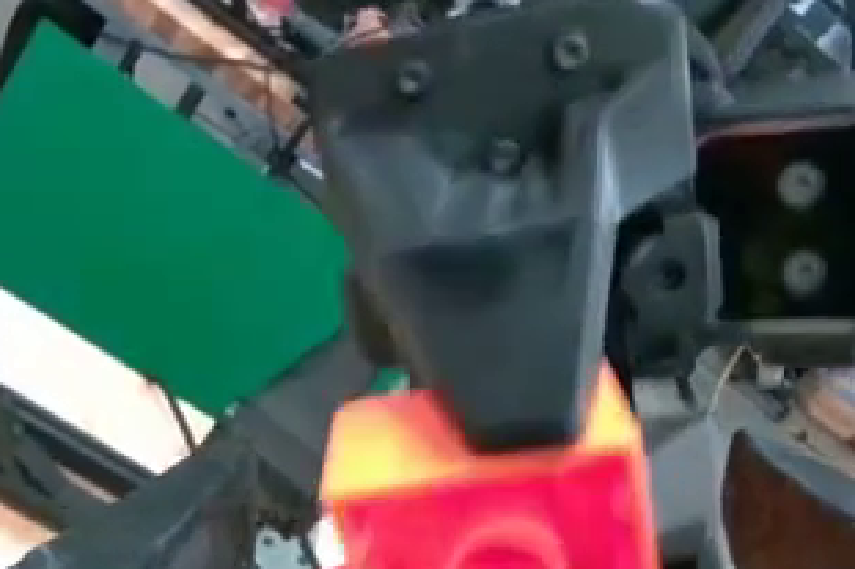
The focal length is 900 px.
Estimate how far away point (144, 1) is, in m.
1.47
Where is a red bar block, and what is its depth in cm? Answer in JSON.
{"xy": [501, 542], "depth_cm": 9.3}
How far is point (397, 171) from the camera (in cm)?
12.8
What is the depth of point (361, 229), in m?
0.12
